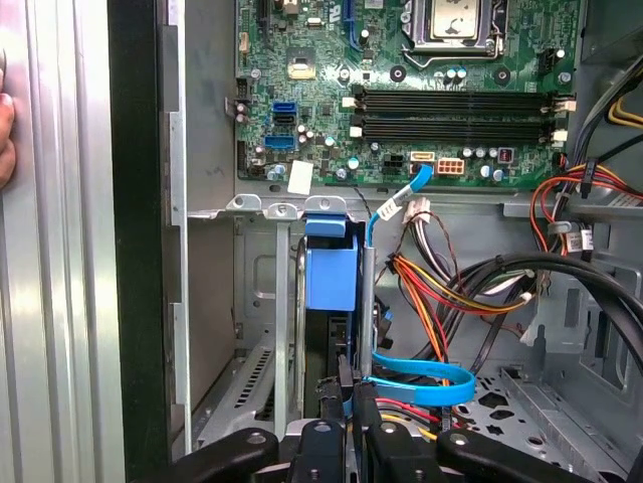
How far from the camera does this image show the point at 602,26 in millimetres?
272

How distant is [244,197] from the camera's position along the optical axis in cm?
16.6

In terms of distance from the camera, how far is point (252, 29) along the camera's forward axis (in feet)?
0.971

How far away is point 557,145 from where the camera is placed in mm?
290

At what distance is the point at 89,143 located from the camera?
12.98 inches

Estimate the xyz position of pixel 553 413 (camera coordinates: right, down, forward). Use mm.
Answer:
(159, 114, 270)

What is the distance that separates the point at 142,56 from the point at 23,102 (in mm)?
261

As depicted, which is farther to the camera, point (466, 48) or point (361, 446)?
point (466, 48)

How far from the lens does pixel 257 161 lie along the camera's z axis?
30.2 centimetres

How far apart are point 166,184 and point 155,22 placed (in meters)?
0.060

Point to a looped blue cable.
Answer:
[426, 380]

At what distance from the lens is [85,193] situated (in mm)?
335

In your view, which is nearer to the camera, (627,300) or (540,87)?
(627,300)

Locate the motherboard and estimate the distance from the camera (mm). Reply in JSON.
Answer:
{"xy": [403, 92], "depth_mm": 289}

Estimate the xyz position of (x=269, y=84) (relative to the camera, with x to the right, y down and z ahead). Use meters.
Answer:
(-0.039, -0.122, 0.299)

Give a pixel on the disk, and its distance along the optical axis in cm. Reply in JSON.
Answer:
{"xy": [332, 277], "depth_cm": 16.9}

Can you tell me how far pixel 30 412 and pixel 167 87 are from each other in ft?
1.186

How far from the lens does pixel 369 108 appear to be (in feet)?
0.951

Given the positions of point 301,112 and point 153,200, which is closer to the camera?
point 153,200

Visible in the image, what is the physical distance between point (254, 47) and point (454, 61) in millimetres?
149
